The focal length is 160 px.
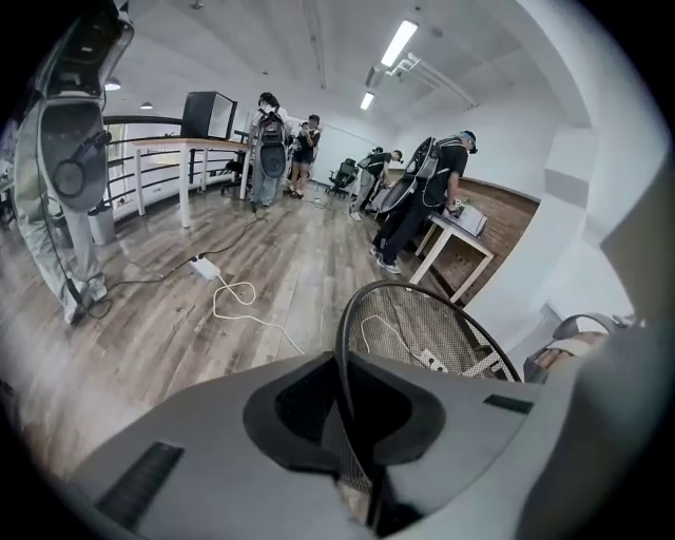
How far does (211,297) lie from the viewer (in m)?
0.749

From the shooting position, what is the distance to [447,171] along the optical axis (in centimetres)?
114.3

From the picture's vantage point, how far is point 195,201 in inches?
61.27

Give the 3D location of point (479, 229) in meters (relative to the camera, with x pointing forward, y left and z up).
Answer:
(1.413, -1.587, 0.461)

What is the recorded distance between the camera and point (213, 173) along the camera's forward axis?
7.044 ft

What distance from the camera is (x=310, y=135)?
2310 mm

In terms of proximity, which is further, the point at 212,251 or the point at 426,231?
the point at 426,231

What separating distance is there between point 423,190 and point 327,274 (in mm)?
1185

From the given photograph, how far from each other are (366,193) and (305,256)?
7.581 ft

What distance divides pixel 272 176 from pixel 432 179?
6.044 ft

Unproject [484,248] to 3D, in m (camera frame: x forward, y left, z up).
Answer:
(1.229, -1.438, 0.216)

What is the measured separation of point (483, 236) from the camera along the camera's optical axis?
1463 millimetres

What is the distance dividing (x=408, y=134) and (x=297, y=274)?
5.313m

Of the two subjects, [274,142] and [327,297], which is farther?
[274,142]

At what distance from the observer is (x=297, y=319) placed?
0.872 metres

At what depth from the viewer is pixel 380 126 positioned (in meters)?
4.183
